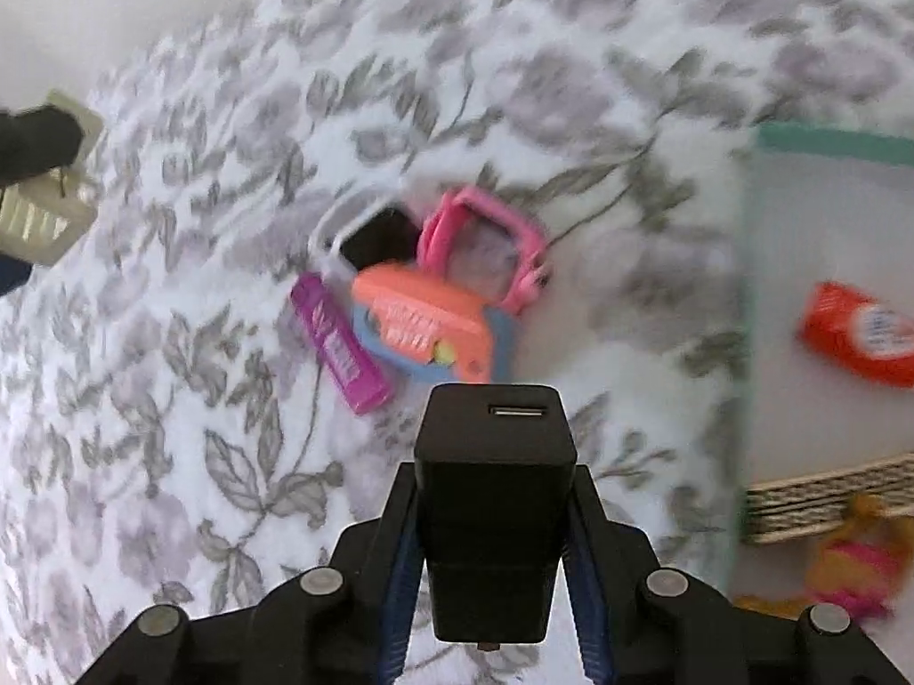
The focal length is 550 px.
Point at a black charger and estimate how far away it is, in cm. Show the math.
Position in the image: (494, 456)
Opposite edges: (417, 513), (567, 516)
Size in the image = sqrt((567 - 417)**2 + (516 - 513)**2) = 150 px
Physical size ~ 2.9 cm
Depth = focal length * physical size / size in the image = 550 * 2.9 / 150 = 10.6 cm
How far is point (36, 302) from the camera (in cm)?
40.7
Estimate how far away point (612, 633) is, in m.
0.070
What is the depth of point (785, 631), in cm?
6.8
